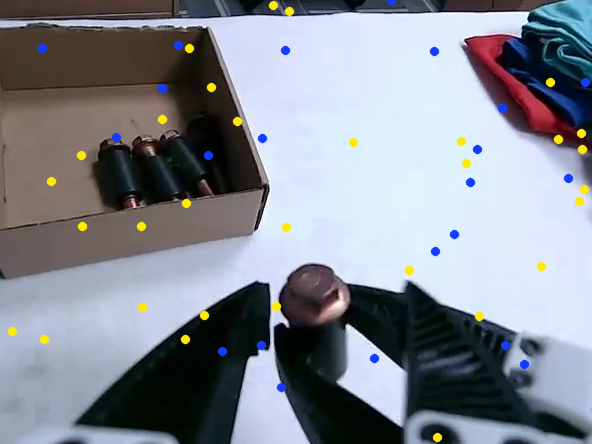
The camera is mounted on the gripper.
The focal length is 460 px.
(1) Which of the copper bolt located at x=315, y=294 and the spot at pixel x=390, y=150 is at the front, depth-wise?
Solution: The copper bolt located at x=315, y=294
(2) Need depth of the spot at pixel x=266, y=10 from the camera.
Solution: Around 69.4 in
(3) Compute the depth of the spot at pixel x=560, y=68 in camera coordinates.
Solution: Around 17.2 in
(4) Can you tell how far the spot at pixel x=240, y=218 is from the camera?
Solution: Around 11.3 in
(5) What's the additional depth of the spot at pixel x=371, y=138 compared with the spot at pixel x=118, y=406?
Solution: Around 12.1 in
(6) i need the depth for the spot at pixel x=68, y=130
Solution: Around 12.6 in
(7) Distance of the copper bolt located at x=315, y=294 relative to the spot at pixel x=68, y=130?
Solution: Around 10.5 in
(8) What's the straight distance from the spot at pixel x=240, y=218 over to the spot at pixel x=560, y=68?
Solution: Around 13.9 in
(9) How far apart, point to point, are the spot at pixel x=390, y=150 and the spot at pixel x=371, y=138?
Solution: Around 0.8 in
